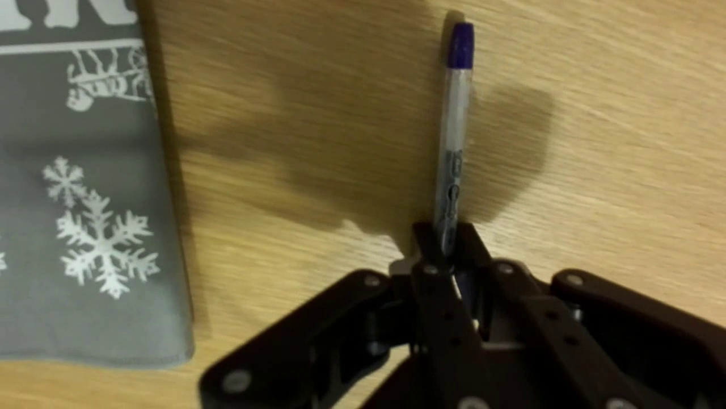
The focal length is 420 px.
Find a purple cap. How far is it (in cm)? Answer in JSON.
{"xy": [460, 61], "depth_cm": 14.0}
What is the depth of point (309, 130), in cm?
15.2
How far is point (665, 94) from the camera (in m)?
0.157
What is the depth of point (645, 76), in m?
0.154
